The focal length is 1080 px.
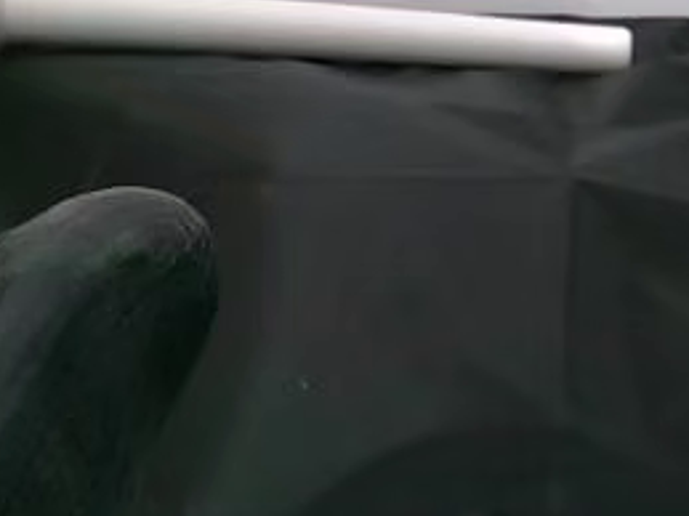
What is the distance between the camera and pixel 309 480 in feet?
0.784

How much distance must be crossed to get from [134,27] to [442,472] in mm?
426

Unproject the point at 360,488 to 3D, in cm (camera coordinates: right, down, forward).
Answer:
(0.3, 4.8, 23.6)

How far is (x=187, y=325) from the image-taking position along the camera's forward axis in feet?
0.316

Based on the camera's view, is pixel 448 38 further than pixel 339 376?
Yes

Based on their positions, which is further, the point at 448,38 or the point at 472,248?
the point at 448,38

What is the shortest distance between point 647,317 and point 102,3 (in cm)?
41.8

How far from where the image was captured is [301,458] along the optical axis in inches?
9.68

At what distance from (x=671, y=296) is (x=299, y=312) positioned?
106 millimetres

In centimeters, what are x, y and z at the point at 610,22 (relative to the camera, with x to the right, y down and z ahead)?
(15.6, -13.8, 61.2)

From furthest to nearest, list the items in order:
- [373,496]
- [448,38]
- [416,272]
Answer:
[448,38], [416,272], [373,496]

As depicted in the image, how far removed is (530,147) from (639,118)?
0.069 metres

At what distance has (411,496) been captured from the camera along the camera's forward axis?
232mm

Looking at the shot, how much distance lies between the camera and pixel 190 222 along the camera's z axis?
100 millimetres

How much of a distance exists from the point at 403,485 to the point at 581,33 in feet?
1.213

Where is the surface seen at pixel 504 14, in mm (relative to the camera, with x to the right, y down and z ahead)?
(97, -148, 640)

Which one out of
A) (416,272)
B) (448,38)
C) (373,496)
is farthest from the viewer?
(448,38)

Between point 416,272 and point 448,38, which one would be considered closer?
point 416,272

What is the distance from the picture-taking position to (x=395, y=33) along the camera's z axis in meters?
0.574

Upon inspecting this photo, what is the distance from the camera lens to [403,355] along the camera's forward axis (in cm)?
28.4

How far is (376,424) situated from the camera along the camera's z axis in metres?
0.257

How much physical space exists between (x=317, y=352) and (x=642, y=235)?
0.120 m

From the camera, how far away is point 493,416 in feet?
0.840
